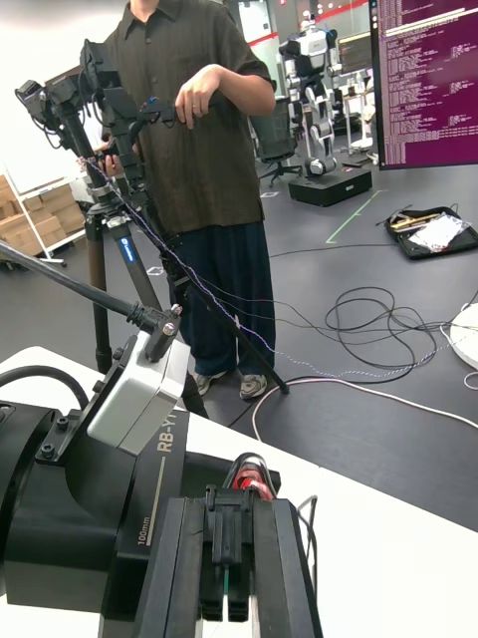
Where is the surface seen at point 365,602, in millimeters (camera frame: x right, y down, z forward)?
(129, 275, 377)

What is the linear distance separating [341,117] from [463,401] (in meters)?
4.260

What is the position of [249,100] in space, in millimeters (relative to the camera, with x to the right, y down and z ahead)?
(41, -559, 988)

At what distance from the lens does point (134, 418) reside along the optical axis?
0.149 metres

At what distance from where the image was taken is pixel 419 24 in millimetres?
1158

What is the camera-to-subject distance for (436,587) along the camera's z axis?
1.218 feet

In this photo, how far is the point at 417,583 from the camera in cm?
37.9

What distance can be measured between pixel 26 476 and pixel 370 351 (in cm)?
185.4

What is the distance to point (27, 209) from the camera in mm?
4358

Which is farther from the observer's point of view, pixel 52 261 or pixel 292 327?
pixel 52 261

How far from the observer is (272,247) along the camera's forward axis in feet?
10.853

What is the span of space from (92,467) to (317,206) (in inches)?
159.14

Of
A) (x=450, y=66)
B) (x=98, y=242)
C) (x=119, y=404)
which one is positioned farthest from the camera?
(x=450, y=66)

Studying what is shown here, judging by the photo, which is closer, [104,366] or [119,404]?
[119,404]

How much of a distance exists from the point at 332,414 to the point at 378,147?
3.489 feet

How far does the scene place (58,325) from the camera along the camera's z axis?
2.995 meters

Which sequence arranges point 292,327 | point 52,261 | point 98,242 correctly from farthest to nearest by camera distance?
point 52,261, point 292,327, point 98,242

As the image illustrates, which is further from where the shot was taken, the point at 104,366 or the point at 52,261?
the point at 52,261

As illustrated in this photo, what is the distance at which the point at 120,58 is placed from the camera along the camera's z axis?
108.1 centimetres

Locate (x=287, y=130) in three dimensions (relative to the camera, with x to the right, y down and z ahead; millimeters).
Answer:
(609, -2147, 4401)

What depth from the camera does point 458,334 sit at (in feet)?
5.730

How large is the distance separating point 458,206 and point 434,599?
10.863 ft

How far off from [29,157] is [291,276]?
9.727ft
